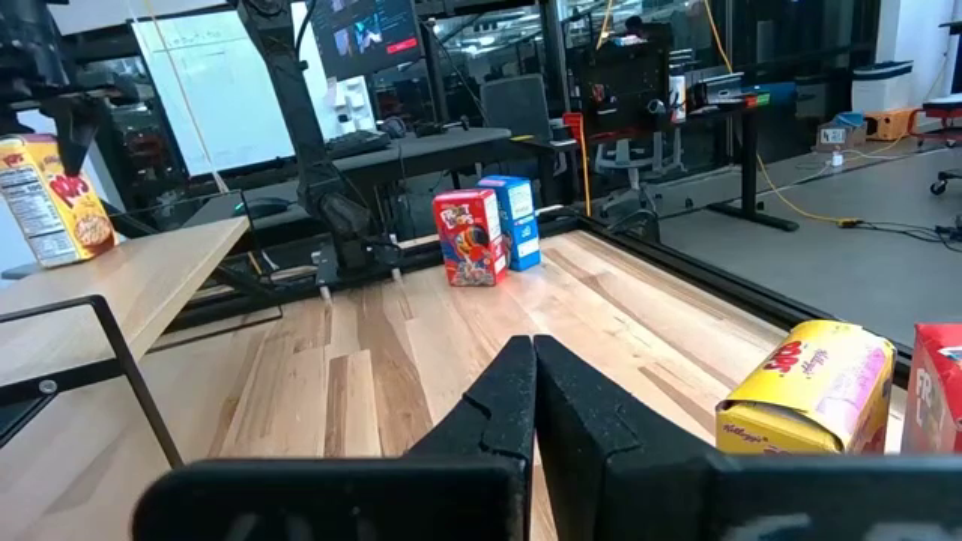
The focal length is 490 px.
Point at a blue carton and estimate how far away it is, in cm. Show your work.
Position in the image: (513, 187)
Endpoints: (501, 176), (535, 264)
Apparent size = sqrt((535 - 501)^2 + (264 - 176)^2) = 94 px
Actual size: about 13.4 cm
Depth = focal length * actual size / apparent size = 490 * 13.4 / 94 = 69.9 cm
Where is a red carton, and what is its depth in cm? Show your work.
Position in the image: (466, 208)
Endpoints: (463, 189), (477, 284)
Apparent size = sqrt((477 - 463)^2 + (284 - 189)^2) = 96 px
Actual size: about 12.9 cm
Depth = focal length * actual size / apparent size = 490 * 12.9 / 96 = 65.8 cm
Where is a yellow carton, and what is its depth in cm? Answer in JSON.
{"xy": [806, 406], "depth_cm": 16.6}
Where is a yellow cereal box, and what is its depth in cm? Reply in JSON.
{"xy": [51, 197], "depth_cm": 47.9}
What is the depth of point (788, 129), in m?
4.03
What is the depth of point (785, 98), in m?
2.92
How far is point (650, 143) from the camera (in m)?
3.31
